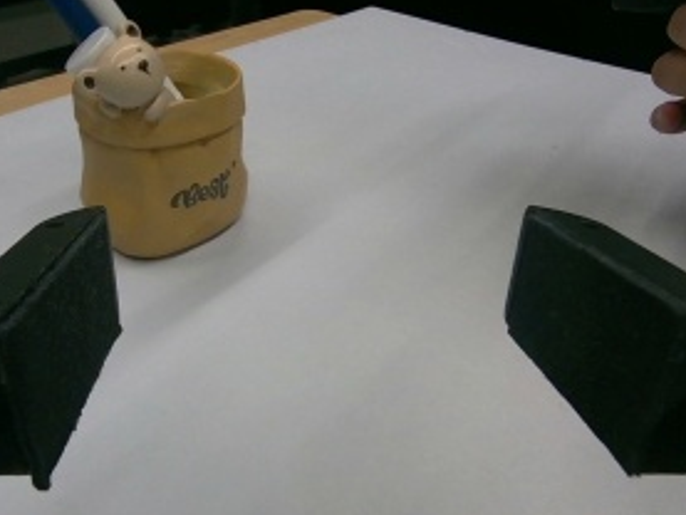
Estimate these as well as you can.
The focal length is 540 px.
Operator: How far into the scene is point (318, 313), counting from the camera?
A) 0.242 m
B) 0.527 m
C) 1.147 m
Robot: A
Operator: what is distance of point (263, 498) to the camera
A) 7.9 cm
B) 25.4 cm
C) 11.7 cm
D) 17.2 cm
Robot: D
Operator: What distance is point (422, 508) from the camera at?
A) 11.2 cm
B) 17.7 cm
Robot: B
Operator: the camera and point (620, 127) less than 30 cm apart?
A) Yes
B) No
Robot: B
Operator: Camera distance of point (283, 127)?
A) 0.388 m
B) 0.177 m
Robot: A
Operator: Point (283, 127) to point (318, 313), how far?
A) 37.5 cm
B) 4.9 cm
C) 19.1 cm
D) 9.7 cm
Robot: C
